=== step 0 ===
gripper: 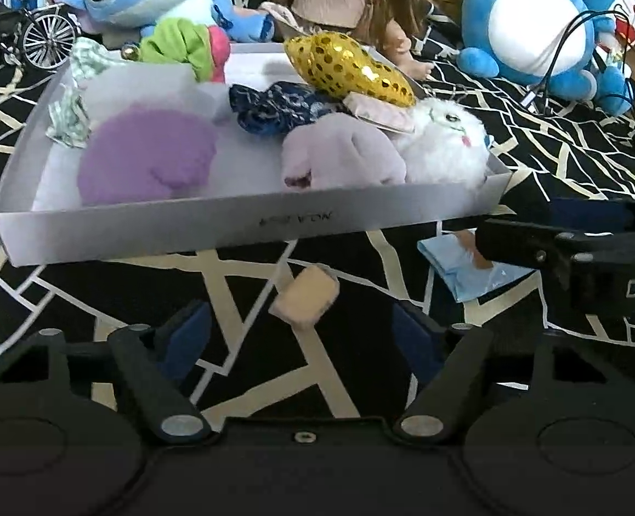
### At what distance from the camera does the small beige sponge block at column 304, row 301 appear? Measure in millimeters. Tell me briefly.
Somewhere near 183 millimeters.

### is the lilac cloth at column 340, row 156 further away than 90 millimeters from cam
Yep

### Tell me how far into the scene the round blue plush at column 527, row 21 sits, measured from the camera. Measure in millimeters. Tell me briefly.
It's roughly 413 millimeters from the lens.

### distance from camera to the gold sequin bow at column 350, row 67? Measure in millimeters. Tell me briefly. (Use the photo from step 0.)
Around 240 millimeters.

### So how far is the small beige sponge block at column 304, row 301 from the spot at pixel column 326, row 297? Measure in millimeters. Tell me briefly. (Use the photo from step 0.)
Around 11 millimeters, point to point.

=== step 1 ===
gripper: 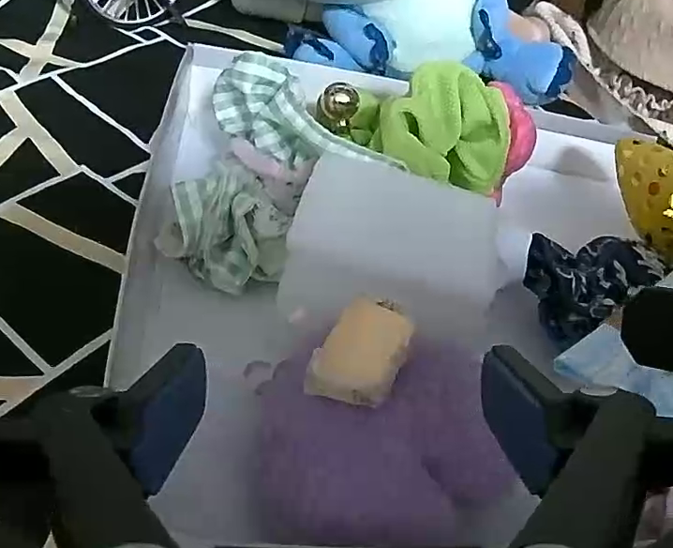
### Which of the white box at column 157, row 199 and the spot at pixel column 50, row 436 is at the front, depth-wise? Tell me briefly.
The spot at pixel column 50, row 436 is in front.

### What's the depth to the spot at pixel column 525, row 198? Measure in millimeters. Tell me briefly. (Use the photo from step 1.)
It's about 329 millimeters away.

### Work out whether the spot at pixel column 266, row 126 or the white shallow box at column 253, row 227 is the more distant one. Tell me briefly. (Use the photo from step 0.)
That would be the spot at pixel column 266, row 126.

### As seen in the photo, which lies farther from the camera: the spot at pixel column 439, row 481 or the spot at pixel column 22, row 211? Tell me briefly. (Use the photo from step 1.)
I'd go with the spot at pixel column 22, row 211.

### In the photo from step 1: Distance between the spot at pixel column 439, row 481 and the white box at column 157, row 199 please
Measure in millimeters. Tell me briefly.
~135 millimeters

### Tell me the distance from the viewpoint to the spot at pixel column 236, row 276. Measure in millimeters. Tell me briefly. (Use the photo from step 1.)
Depth: 231 millimeters.

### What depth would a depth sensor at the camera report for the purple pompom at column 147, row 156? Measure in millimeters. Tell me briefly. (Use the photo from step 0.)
Close to 190 millimeters.

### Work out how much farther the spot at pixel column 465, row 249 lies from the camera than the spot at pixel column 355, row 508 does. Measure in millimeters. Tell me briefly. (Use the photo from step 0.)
Something like 170 millimeters.

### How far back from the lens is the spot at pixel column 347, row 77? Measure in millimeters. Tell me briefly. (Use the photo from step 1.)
Estimated at 315 millimeters.

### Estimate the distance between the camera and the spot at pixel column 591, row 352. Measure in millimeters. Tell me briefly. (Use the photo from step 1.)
Roughly 202 millimeters from the viewpoint.

